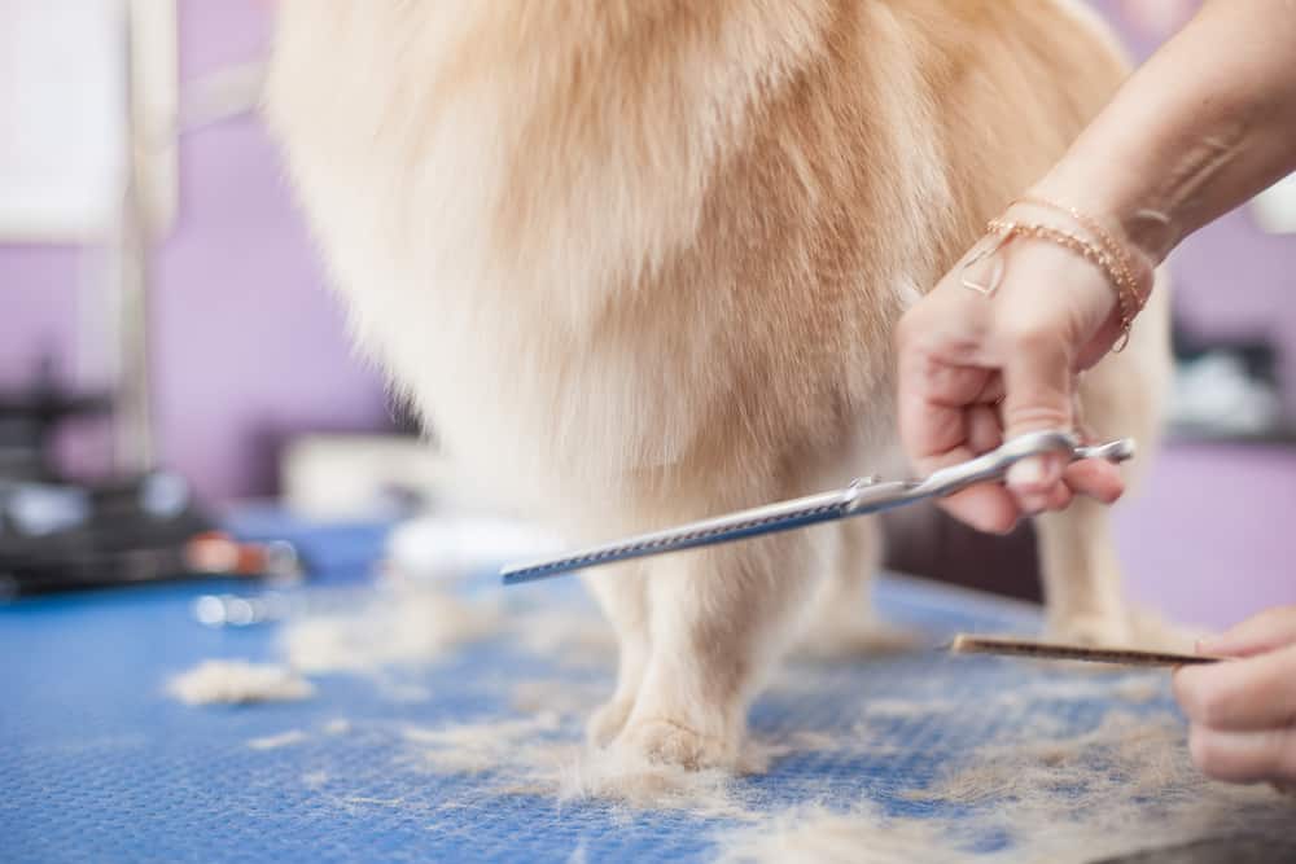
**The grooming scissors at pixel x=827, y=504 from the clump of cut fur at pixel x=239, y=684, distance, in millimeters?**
336

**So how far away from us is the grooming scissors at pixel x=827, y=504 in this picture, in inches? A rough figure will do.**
22

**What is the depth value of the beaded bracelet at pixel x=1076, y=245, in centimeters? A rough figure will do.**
54

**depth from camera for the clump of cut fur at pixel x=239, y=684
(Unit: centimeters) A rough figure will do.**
78

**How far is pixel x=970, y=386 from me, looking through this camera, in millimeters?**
569

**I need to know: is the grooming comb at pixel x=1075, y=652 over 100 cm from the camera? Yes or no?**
No

